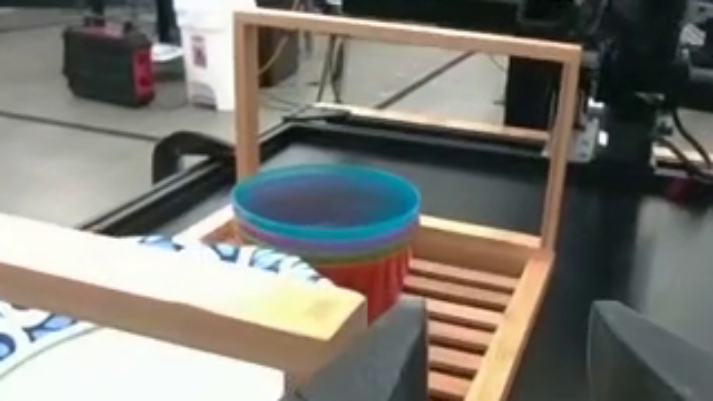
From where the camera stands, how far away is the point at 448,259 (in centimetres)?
52.9

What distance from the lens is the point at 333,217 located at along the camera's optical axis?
47.8cm

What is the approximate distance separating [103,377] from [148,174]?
9.490ft

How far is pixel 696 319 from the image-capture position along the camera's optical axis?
459 mm

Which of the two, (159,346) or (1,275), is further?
(159,346)

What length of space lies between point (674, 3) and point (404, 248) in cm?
27.9

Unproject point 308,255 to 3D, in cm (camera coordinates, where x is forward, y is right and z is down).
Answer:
(41.8, -2.6, 3.1)

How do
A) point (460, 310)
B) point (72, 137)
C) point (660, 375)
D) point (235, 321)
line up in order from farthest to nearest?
point (72, 137)
point (460, 310)
point (235, 321)
point (660, 375)

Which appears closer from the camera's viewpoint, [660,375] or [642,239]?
[660,375]

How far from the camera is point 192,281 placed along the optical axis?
5.77 inches

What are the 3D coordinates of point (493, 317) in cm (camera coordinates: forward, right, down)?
(45.6, 8.8, 7.5)

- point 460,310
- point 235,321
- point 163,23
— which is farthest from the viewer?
point 163,23

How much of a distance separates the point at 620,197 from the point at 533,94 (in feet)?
1.51

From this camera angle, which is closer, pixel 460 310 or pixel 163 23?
pixel 460 310

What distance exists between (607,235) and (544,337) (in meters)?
0.18

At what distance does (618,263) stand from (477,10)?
0.68 metres

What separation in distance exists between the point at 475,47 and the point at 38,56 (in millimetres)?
5187

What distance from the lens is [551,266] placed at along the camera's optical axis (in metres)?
0.50

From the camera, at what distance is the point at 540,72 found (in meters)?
1.09

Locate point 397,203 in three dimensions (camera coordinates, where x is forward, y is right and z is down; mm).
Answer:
(476, 28, 2)

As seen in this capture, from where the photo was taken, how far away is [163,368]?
35.9 centimetres

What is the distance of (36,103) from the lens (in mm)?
4030

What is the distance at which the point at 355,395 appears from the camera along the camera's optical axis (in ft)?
0.24
